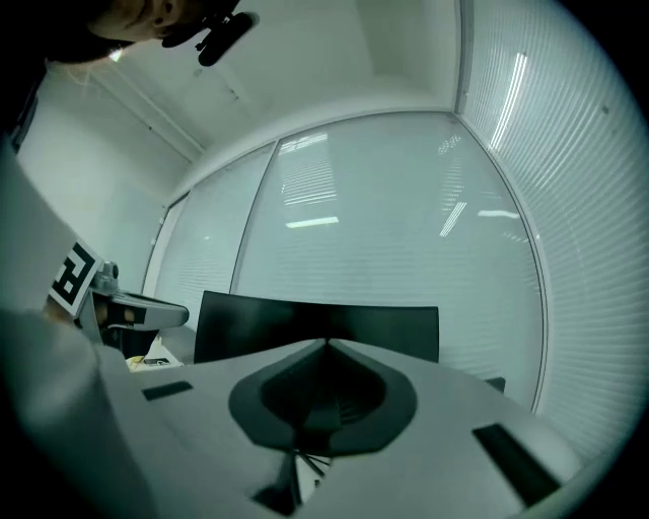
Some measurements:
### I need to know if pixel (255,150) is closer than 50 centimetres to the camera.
no

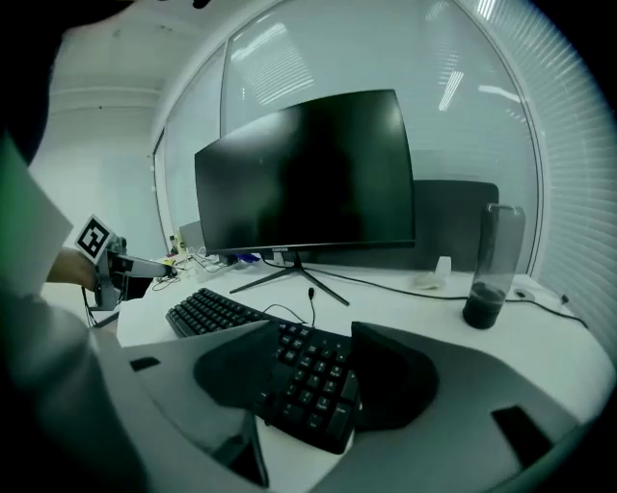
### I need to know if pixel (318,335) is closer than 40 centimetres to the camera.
yes

